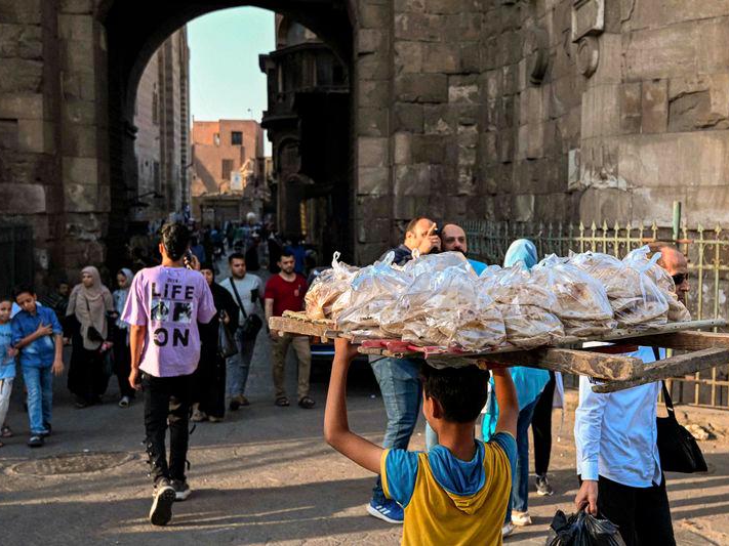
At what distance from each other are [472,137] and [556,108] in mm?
2611

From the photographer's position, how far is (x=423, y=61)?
12814mm

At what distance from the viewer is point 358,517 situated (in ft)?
17.9

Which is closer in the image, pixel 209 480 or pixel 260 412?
pixel 209 480

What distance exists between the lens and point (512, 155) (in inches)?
472

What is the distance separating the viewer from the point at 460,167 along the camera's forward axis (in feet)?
42.8

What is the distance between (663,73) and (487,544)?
7102 millimetres

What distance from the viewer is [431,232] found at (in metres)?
5.57

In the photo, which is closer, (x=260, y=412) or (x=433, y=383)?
(x=433, y=383)

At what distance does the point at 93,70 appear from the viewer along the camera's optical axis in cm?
1293

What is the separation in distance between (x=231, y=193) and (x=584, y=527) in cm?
7267

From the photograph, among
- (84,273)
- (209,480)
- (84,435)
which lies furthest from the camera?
(84,273)

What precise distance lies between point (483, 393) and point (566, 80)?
8274 millimetres

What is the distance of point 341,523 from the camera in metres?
5.36

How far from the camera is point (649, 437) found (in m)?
3.48

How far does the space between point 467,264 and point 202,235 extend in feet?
112

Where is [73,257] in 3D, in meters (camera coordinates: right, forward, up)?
(-4.38, 13.18, 0.23)

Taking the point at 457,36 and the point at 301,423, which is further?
the point at 457,36

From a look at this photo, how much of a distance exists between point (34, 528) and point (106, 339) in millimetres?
3790

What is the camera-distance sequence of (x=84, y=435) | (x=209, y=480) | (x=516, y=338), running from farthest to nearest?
(x=84, y=435) → (x=209, y=480) → (x=516, y=338)

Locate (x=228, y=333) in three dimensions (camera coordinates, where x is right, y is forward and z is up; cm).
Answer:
(-121, 779, -54)

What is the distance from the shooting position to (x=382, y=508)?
5436 mm

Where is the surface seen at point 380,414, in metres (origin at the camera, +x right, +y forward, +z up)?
(0.16, 8.27, -1.34)
